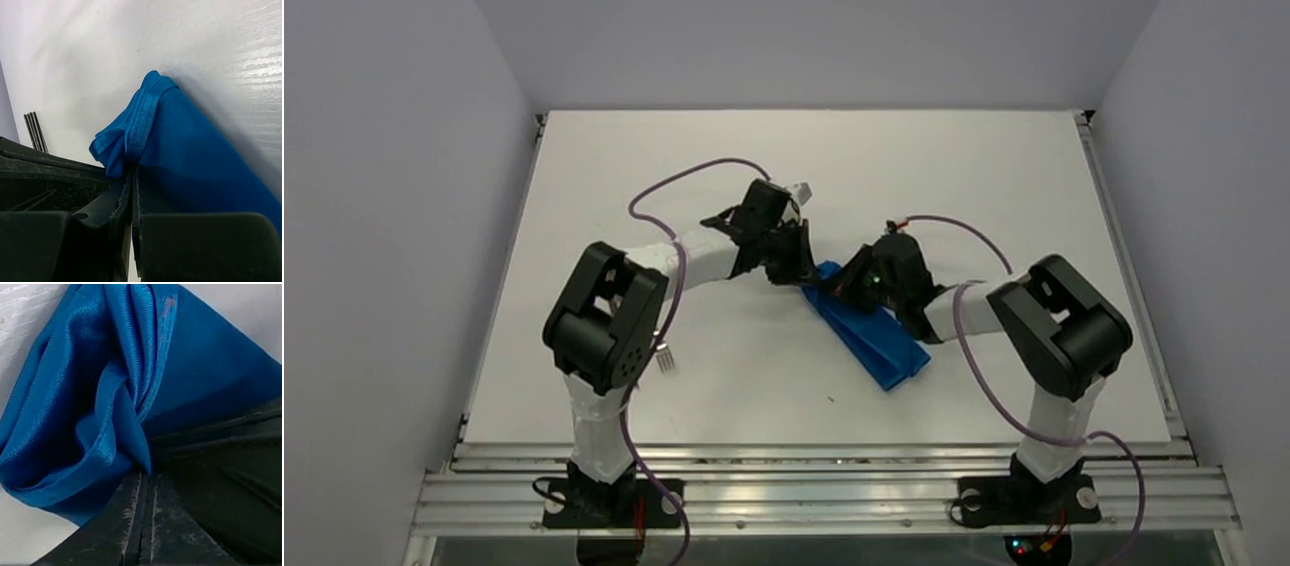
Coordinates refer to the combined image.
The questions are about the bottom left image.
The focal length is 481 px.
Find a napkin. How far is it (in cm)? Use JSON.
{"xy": [95, 388], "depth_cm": 14.3}
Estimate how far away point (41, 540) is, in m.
0.174
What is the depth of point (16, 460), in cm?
13.5
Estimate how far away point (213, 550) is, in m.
0.085
